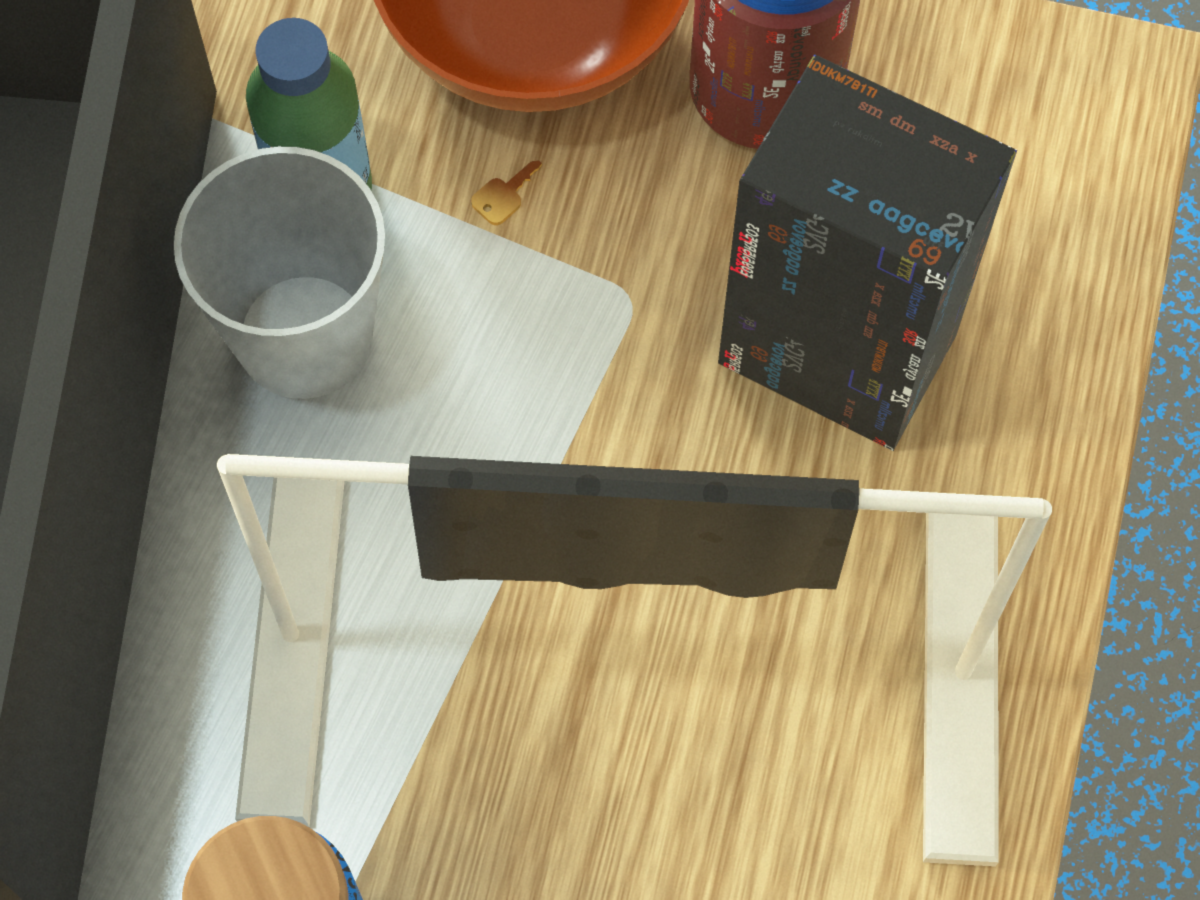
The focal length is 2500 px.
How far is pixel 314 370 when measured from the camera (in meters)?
1.072

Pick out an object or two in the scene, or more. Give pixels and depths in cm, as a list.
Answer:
- key (502,195): 114.6 cm
- cup (285,266): 111.9 cm

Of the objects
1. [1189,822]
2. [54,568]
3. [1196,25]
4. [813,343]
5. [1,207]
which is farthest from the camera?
[1196,25]

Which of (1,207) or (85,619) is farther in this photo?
(1,207)

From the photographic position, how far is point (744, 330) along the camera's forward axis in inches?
42.21

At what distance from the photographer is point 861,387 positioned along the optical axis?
106.1 centimetres

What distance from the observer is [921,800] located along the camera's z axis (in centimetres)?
104.5

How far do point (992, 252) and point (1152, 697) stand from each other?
0.669 metres

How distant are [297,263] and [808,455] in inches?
9.59

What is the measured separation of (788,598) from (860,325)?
13.5 cm

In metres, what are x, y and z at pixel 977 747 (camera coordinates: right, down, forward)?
(0.157, 0.124, 1.041)

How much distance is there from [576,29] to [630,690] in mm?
322

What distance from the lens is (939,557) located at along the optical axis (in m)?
1.072

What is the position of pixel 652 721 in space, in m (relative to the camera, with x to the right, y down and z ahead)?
(0.022, 0.115, 1.057)

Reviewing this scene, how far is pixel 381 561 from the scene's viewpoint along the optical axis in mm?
1083

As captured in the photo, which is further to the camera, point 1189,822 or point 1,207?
point 1189,822

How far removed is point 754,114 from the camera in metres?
1.123

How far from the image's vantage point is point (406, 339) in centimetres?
112.2
